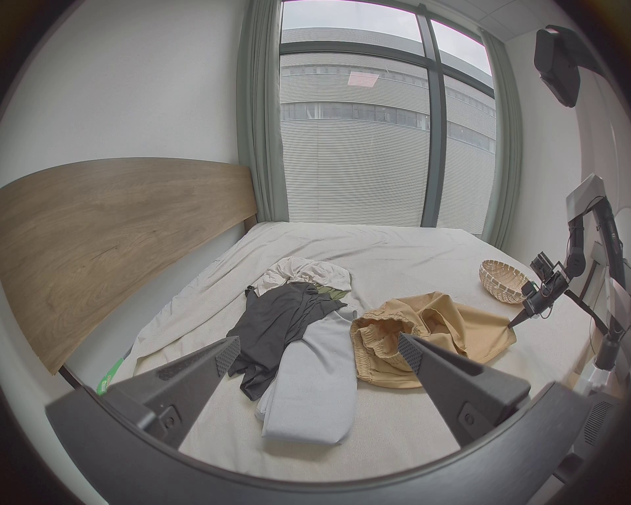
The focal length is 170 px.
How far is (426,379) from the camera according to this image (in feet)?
0.20

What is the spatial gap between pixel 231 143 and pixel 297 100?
26.33 inches

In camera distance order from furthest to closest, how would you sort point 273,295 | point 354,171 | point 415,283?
point 354,171
point 415,283
point 273,295

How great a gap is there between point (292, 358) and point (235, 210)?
983 millimetres

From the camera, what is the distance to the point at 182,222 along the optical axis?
0.57m

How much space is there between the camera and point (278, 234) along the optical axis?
3.587 ft

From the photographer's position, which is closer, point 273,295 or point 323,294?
point 273,295

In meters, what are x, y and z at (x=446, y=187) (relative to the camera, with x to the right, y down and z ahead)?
(1.212, -0.600, 1.273)

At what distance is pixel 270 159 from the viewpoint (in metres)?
1.17

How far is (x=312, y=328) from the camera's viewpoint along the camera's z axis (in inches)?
15.40

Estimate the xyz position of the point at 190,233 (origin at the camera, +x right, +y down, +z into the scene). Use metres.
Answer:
(-0.526, -0.081, 0.617)

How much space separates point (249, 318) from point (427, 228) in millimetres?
1519

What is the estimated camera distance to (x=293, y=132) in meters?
1.23

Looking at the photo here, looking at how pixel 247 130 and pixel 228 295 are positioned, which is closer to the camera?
pixel 228 295

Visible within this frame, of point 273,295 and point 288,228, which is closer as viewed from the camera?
point 273,295

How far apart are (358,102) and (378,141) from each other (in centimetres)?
37.9

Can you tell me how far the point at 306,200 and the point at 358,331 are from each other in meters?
1.25

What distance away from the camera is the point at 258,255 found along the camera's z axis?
2.668ft

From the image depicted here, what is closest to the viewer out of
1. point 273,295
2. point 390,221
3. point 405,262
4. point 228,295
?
point 273,295

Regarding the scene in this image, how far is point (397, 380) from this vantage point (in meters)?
0.27

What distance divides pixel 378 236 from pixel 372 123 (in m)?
0.98

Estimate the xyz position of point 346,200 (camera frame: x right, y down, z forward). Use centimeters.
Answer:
(27.1, -45.7, 143.1)

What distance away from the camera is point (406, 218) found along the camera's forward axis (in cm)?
148.5
